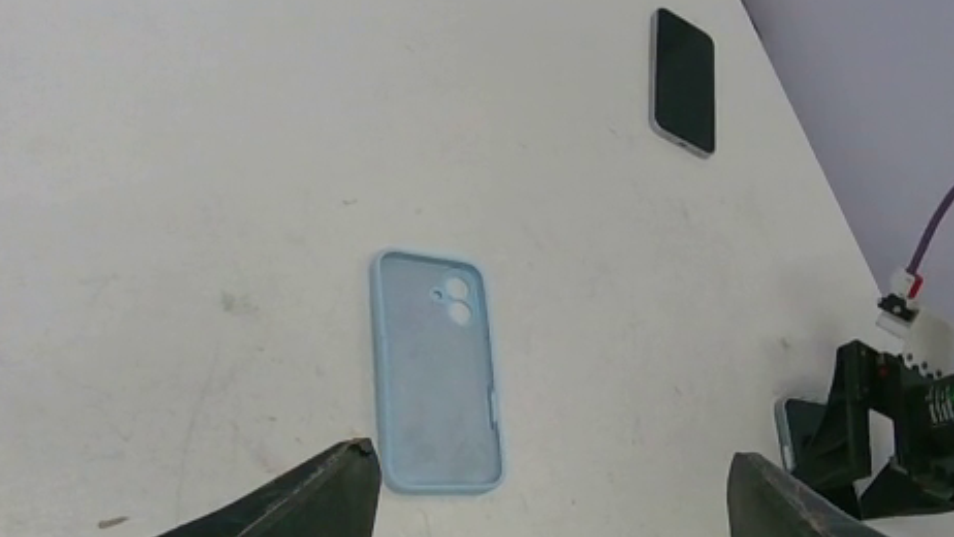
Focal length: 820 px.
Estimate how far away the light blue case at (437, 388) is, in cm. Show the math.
Actual span: about 15.2 cm
Edge pixels: (430, 256), (443, 492)
Span in the image = sqrt((443 - 430)^2 + (492 - 256)^2) = 236 px
Depth = focal length * actual span / span in the image = 820 * 15.2 / 236 = 52.8 cm
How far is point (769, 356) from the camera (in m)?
0.684
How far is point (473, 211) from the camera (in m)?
0.556
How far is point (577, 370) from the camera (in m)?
0.560
